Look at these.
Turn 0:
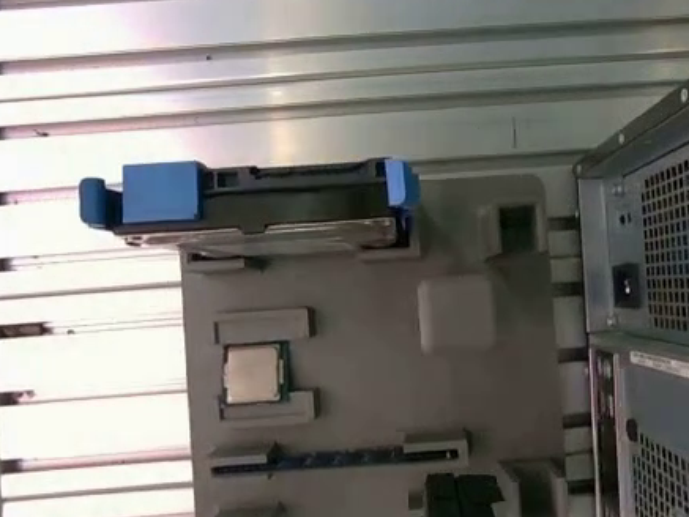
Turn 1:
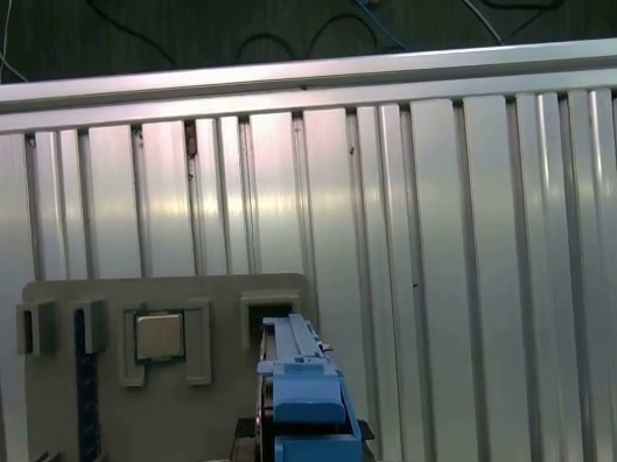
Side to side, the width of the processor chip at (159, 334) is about 1.3 inches.
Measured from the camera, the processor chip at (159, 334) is 12.8 inches away.
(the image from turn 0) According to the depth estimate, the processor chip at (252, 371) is 14.0 inches from the camera.
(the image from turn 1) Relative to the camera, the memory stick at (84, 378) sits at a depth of 12.6 inches.
